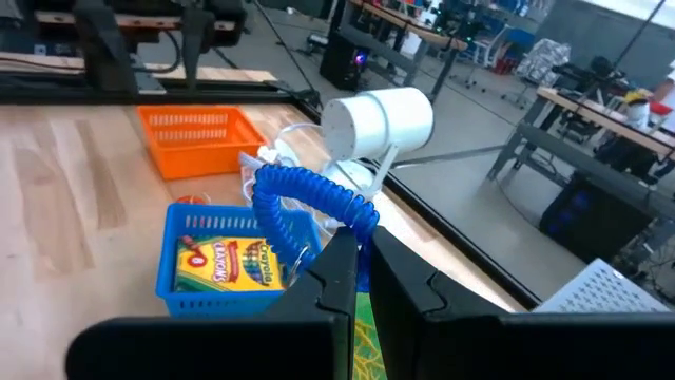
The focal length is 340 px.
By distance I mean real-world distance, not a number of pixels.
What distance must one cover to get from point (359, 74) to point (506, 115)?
2.290m

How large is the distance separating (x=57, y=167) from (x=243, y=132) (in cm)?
23.9

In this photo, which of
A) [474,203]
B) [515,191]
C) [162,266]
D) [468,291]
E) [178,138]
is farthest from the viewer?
[515,191]

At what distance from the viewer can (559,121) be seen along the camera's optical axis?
2722mm

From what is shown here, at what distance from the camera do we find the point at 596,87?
262.1 cm

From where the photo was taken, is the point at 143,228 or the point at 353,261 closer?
the point at 353,261

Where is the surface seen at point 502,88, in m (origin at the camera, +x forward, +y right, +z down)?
(4.910, 2.373, -1.438)

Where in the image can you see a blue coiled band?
(305, 195)

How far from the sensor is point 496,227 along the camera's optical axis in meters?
2.413

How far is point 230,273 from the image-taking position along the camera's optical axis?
1.076ft

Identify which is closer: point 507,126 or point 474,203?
point 474,203

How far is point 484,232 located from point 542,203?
1055mm

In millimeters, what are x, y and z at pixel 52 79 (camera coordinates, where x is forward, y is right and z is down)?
(525, -438, -167)

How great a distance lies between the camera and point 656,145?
2069 mm

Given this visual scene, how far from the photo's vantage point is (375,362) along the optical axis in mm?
329

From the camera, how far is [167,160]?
431 millimetres

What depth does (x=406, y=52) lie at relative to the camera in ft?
11.403

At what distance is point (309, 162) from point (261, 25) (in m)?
4.355
